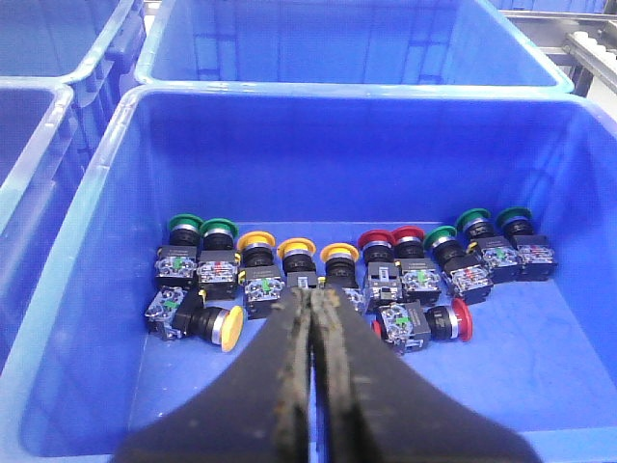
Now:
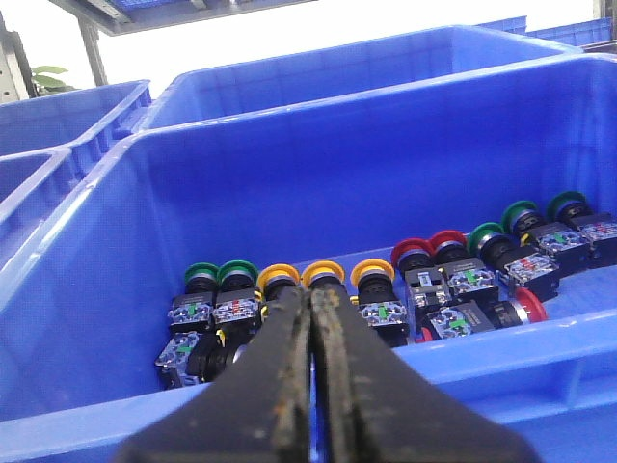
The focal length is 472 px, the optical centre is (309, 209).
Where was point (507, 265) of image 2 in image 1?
[452, 272]
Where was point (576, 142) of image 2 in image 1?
[540, 168]
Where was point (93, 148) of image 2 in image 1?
[90, 78]
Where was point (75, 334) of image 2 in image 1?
[94, 315]
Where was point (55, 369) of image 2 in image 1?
[82, 353]
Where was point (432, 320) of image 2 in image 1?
[382, 313]
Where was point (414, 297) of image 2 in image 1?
[371, 288]
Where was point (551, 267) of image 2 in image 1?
[487, 282]
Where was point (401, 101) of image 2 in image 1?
[401, 107]
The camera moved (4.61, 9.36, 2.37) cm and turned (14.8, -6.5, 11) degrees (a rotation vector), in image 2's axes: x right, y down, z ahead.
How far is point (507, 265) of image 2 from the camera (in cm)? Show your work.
Match in image 1: (452, 272)
Lens distortion: small
Without the rotation = (452, 272) rotated by (-14.8, 6.5, -11) degrees = (548, 371)
Shift in y = 371 - 265 = 106 px
Pixels from centre = 371 - 209 = 162 px
Depth = (focal length · move down - pixels from centre · move ahead) / shift = (472 · 9.36 - 162 · 2.37) / 106 = (4417.92 - 383.94) / 106 = 4033.98 / 106 = 38.1 cm
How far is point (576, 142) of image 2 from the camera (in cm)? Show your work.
Match in image 1: (540, 168)
Lens distortion: small
Without the rotation = (540, 168) rotated by (-14.8, 6.5, -11) degrees = (609, 240)
Shift in y = 240 - 142 = 98 px
Pixels from centre = 240 - 209 = 31 px
Depth = (focal length · move down - pixels from centre · move ahead) / shift = (472 · 9.36 - 31 · 2.37) / 98 = (4417.92 - 73.47) / 98 = 4344.45 / 98 = 44.3 cm
